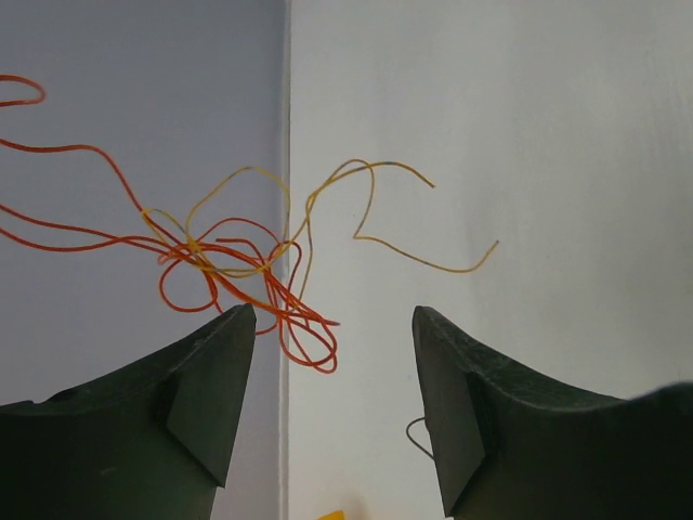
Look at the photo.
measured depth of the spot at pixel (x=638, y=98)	21 cm
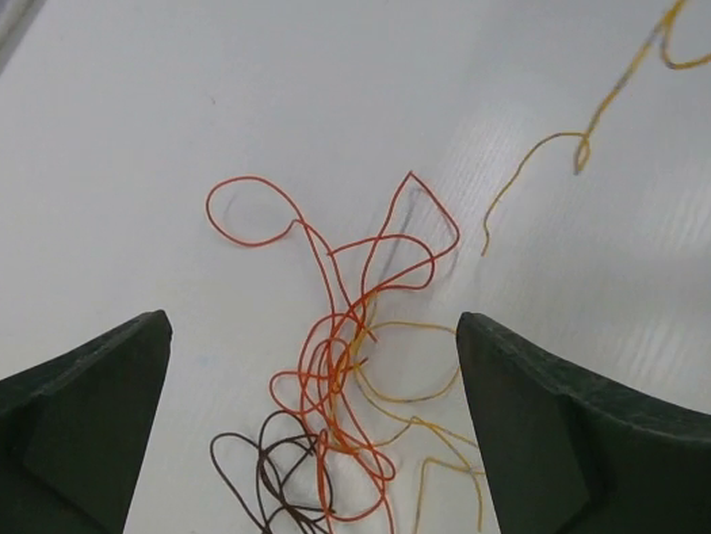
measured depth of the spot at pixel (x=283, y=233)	35 cm
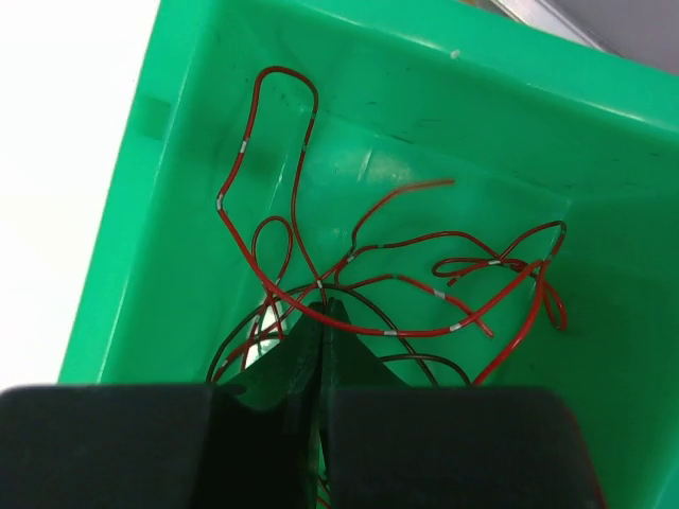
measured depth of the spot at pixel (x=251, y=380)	8 cm
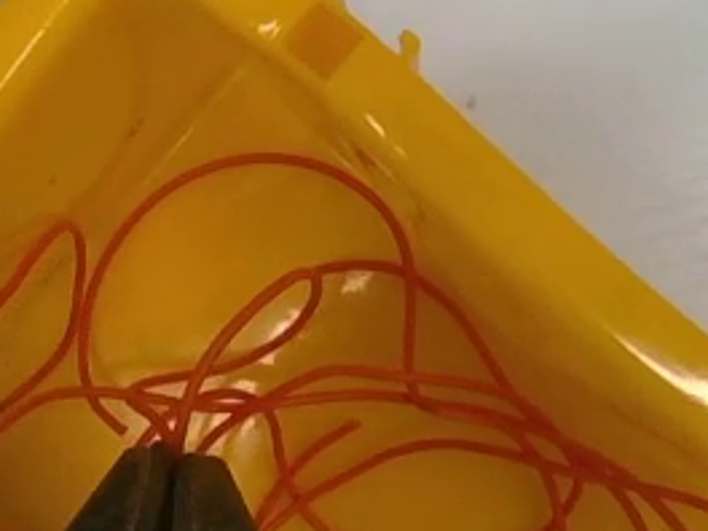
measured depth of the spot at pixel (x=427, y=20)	20 cm
